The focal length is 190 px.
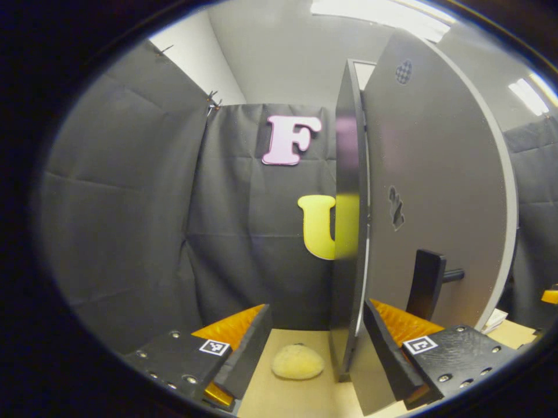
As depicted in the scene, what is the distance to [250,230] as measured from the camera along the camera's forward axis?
82.0 centimetres

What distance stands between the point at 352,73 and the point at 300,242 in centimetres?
75.4

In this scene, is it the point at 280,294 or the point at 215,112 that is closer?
the point at 280,294

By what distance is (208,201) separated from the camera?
83.4 cm

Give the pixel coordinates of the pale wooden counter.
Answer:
(288, 395)

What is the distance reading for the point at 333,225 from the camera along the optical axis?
0.80 meters

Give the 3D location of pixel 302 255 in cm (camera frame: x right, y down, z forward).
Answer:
(10.0, 23.6, 79.6)

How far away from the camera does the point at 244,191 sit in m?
0.86

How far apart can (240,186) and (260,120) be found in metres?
0.46

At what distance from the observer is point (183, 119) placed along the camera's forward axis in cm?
75.1

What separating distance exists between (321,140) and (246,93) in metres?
1.86

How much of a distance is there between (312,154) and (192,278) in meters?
0.89

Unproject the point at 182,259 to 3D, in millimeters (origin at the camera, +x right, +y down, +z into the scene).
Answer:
(-439, 245, 722)

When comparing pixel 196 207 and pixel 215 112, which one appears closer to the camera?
pixel 196 207

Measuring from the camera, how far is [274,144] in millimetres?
915

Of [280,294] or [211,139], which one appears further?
[211,139]

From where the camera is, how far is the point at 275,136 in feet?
3.03

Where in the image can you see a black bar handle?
[425, 284]

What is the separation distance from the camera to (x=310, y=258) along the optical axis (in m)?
0.79
